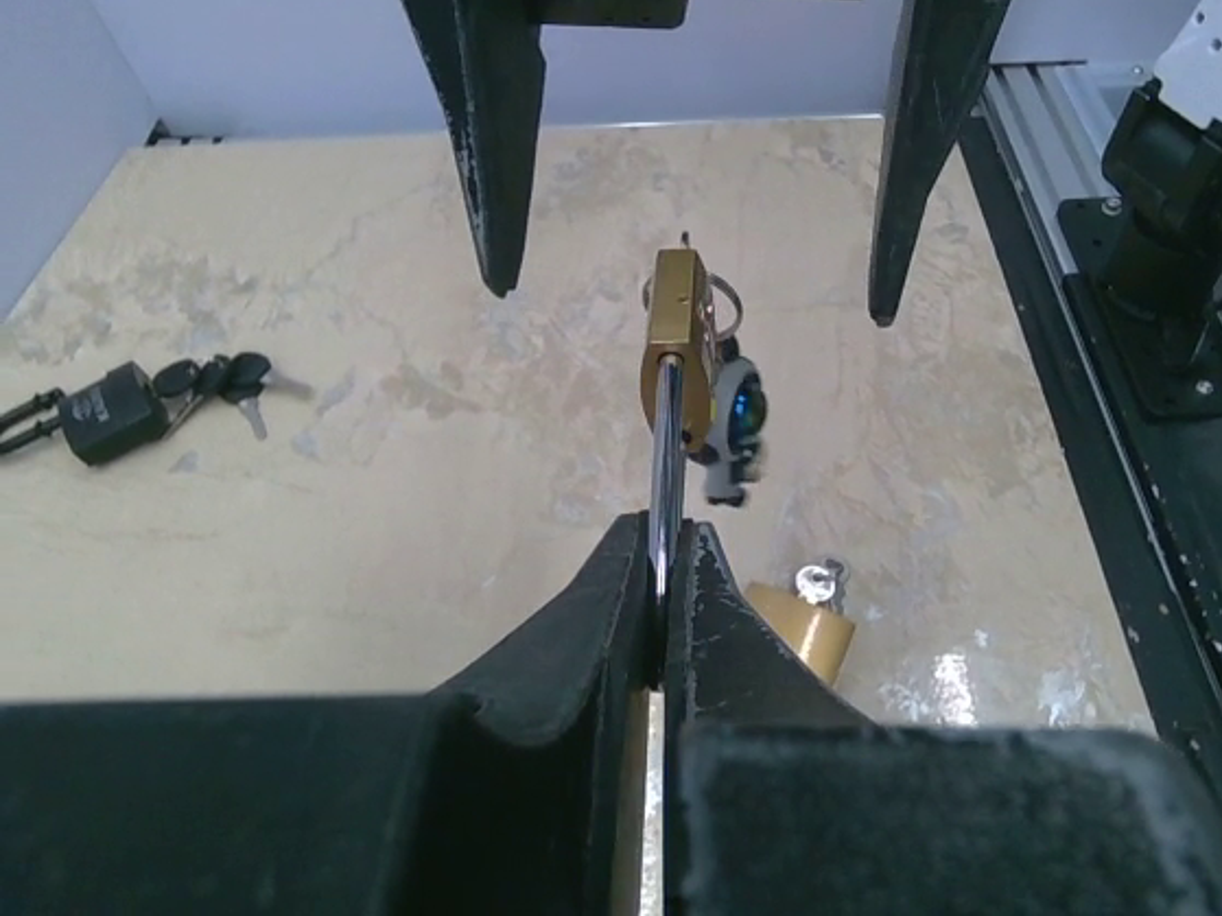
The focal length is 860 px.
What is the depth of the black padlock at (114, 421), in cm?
53.6
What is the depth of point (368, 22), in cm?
70.7
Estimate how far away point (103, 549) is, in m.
0.471
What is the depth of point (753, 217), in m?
0.635
